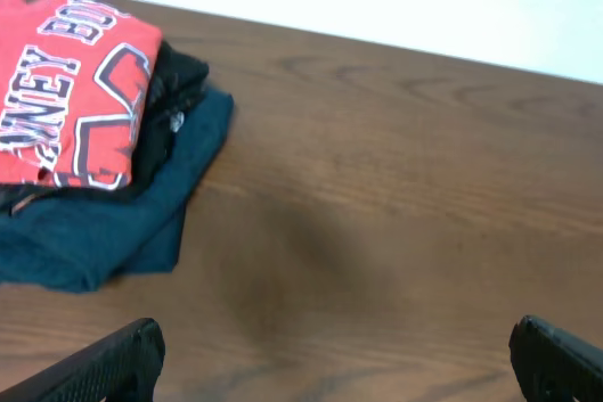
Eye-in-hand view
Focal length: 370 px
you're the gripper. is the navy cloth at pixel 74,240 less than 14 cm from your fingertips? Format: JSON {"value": false}
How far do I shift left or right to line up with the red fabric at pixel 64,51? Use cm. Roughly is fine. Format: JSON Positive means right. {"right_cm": -24}
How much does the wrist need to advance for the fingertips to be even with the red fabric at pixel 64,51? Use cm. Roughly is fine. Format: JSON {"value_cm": 27}
